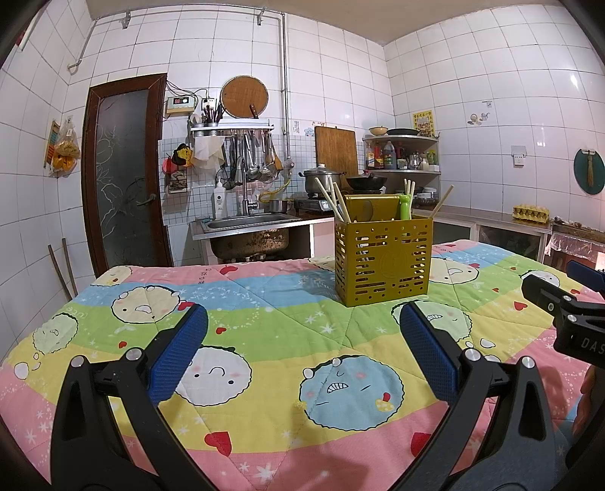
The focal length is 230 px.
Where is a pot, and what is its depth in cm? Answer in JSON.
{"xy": [360, 183], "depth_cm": 163.8}
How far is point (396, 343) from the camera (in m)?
0.23
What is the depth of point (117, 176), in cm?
116.9
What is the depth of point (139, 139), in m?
1.19
